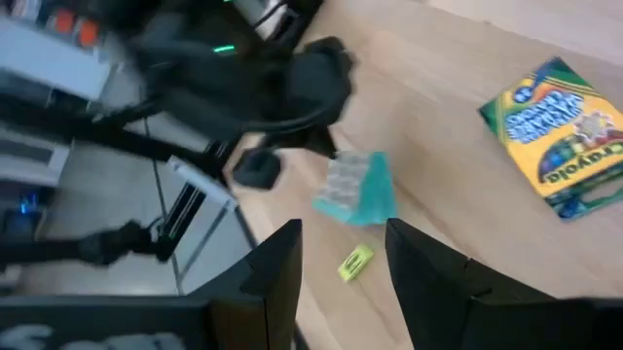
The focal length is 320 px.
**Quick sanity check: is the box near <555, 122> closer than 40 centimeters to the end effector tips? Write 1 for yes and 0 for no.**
1

